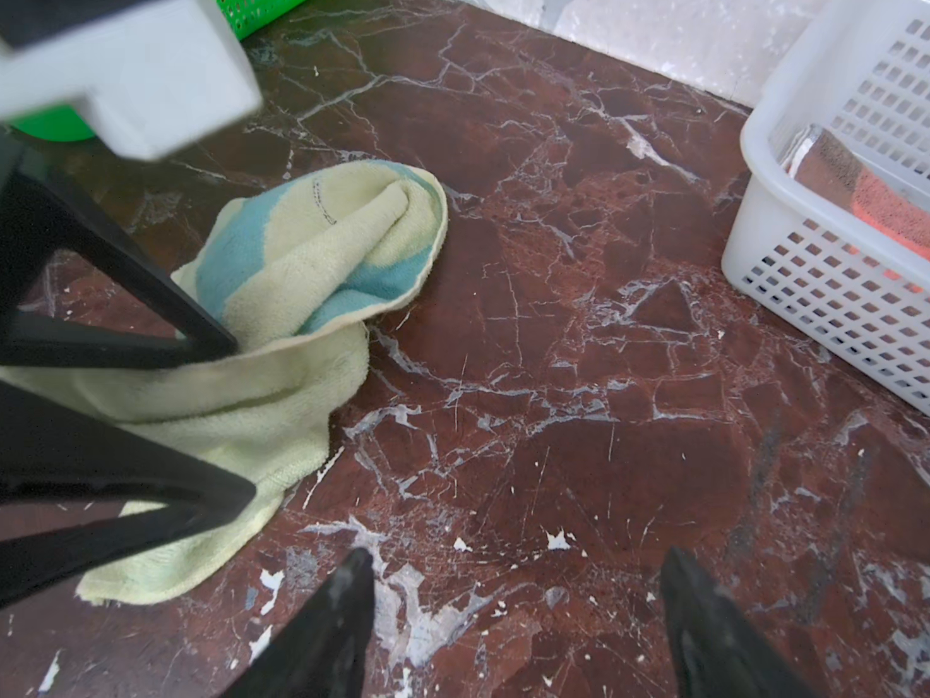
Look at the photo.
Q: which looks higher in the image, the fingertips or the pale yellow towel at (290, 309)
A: The pale yellow towel at (290, 309)
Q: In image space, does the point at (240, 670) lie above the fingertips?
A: No
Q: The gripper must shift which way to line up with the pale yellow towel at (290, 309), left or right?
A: Left
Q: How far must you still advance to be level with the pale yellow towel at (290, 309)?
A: Approximately 11.9 cm
